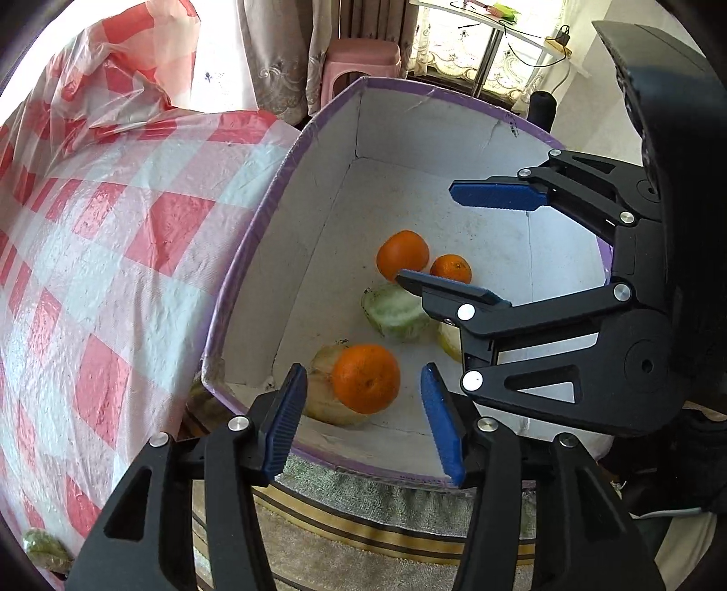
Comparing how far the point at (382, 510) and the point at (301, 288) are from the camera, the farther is the point at (301, 288).
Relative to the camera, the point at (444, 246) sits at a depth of 11.1 inches.
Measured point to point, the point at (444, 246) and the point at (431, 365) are 7.7 inches apart.
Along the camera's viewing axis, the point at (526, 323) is 3.5 inches out.
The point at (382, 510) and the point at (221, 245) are 6.5 inches apart.
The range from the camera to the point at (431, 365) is 4.5 inches.
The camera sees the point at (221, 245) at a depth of 5.6 inches.
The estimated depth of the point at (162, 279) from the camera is 5.2 inches.
